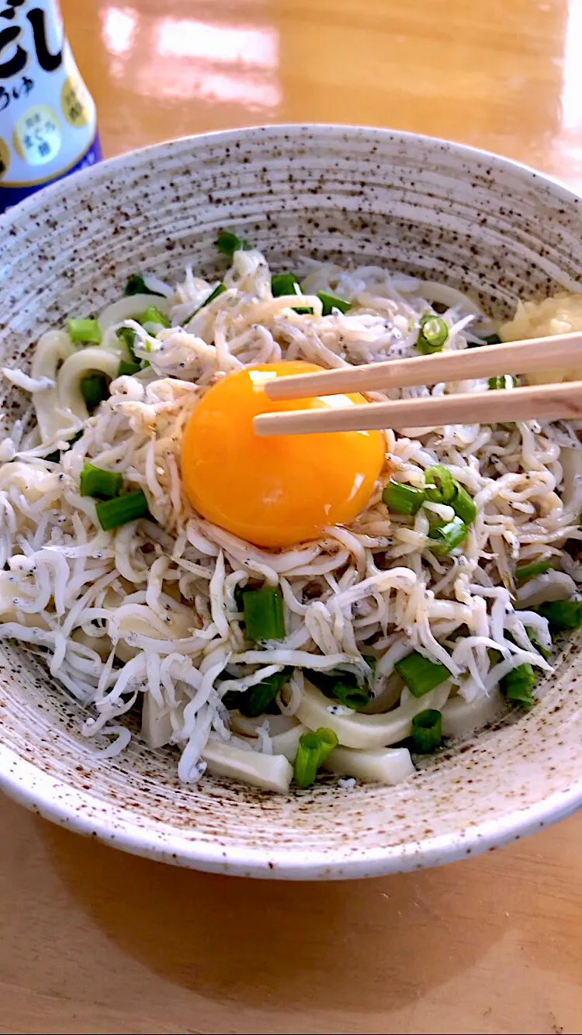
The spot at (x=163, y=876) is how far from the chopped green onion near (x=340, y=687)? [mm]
Approximately 48 millimetres
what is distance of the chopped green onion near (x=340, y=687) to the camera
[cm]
Approximately 21.7 centimetres
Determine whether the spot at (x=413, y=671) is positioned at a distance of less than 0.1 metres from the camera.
No
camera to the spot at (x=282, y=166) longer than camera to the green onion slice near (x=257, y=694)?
Yes
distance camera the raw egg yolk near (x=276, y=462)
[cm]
Approximately 21.7 centimetres
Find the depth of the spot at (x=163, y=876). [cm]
Approximately 20.6 centimetres
